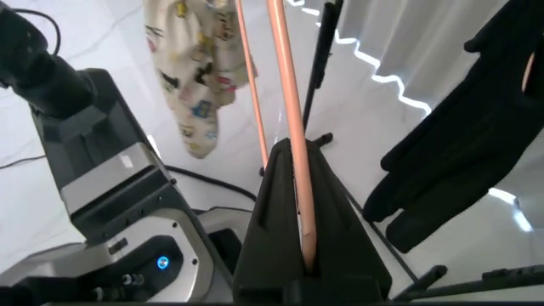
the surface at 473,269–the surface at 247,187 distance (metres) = 0.946
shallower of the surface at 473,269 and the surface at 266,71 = surface at 473,269
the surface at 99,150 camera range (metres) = 0.439
